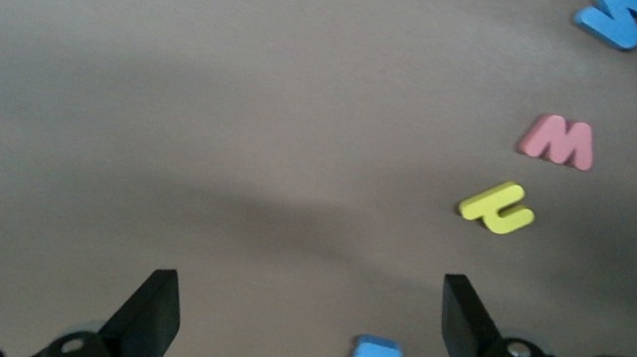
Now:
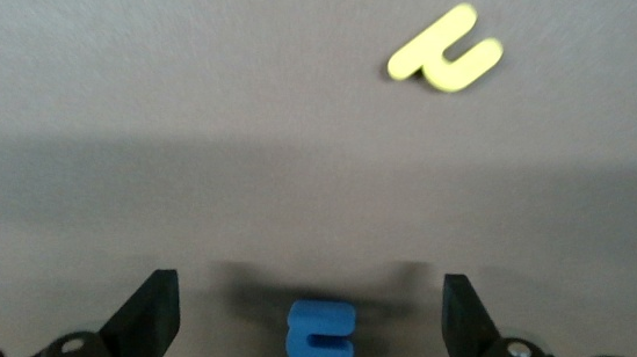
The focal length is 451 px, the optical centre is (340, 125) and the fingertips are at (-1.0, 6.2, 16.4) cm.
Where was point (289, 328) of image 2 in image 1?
[358, 354]
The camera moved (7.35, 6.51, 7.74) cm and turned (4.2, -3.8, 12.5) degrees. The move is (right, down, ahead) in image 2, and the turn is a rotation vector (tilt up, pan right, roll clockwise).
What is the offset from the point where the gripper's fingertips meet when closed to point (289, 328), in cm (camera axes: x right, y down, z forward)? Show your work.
Match in image 1: (358, 354)
Lens distortion: small
With the camera's turn undone = (358, 354) rotated by (-4.2, 3.8, -12.5) degrees = (445, 386)
Parallax in x = 445 - 289 = 156 px
Pixels from centre = 445 - 340 = 105 px
Depth = (focal length * move right - pixels from centre * move ahead) / parallax = (451 * 7.35 - 105 * 7.74) / 156 = (3314.85 - 812.7) / 156 = 2502.15 / 156 = 16.0 cm
Right of the camera = (x - centre x) * depth / focal length = (289 - 340) * 16.0 / 451 = -1.8 cm
Down from the camera = (y - centre y) * depth / focal length = (328 - 125) * 16.0 / 451 = 7.2 cm
Offset = (right, down, depth) - fingertips = (-1.8, 7.2, 16.0) - (-1.0, 6.2, 16.4) = (-0.8, 1.0, -0.4) cm
Between the fingers? yes
